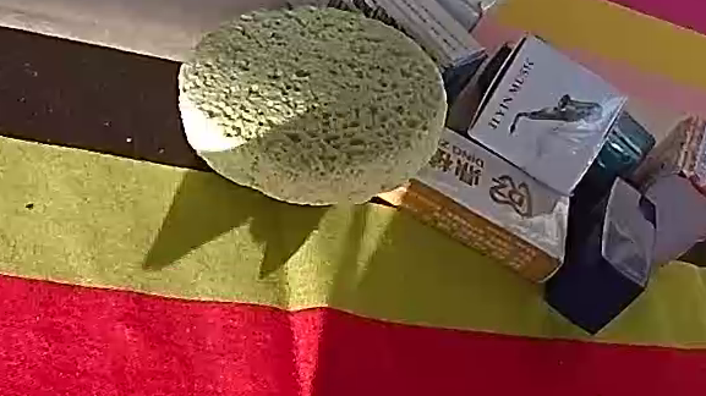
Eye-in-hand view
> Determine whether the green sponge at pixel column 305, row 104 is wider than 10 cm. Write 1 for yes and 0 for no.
0
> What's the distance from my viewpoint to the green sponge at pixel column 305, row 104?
Roughly 8.3 in.
